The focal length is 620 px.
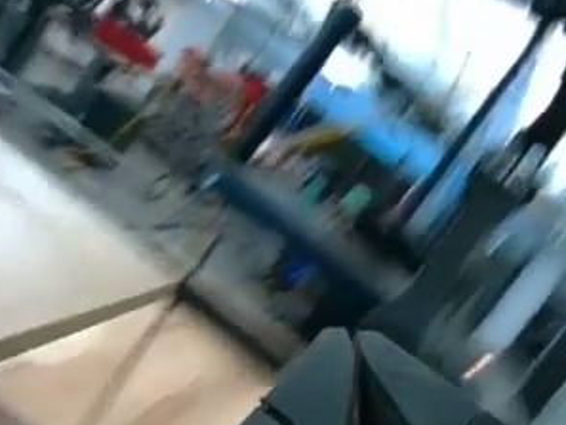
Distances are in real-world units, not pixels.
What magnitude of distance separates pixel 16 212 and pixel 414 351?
0.516 metres

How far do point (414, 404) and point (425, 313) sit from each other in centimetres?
66.6

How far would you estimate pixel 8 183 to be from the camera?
346mm

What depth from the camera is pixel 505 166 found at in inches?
30.15

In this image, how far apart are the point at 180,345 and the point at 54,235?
356 mm

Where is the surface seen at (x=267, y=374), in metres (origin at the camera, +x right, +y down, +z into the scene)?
(-0.018, 0.194, 0.729)

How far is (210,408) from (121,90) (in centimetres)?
355.2

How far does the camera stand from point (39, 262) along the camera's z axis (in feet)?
0.925

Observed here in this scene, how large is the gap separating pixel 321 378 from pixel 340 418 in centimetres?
1.2

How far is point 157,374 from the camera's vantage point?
1.858 ft

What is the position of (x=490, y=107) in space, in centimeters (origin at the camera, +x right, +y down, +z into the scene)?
(41.4, -20.7, 123.1)

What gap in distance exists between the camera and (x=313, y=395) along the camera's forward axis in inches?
3.00

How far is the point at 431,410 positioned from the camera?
7.2cm

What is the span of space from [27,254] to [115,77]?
3790 mm

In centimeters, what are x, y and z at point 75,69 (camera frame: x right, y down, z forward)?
(-121.6, -83.3, 369.0)

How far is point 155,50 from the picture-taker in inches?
151.60

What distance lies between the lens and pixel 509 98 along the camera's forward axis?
1.214 m

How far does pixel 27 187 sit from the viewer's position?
359 millimetres
